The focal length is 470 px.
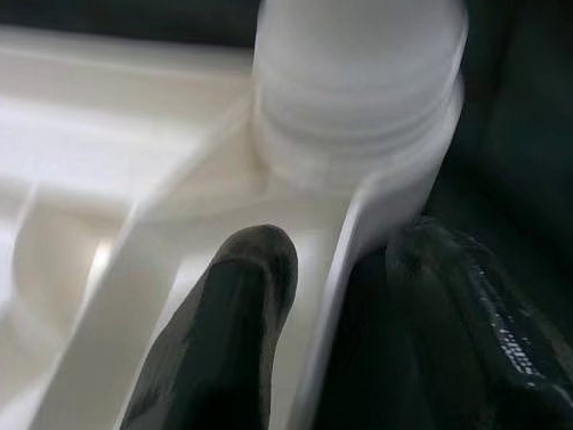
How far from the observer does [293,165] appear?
13.2 cm

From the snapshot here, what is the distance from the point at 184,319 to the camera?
2.65 inches

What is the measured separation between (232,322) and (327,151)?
2.88 inches

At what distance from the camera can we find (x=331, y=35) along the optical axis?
106 mm

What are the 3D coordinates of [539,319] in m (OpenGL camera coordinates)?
(0.035, -0.014, -0.062)

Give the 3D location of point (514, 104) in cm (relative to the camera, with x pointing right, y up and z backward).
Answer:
(8.2, 4.0, -16.4)

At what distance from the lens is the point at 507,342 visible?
59mm

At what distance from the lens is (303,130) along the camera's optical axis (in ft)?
0.416

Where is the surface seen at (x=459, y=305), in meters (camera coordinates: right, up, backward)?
(0.025, -0.013, -0.066)

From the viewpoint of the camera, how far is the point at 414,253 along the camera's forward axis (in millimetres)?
82

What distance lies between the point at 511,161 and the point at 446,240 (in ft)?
0.302

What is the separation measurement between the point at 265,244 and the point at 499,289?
39 millimetres

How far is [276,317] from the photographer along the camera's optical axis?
0.079 metres

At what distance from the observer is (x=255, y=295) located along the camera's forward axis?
0.070 metres

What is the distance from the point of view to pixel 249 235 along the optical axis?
0.085 m
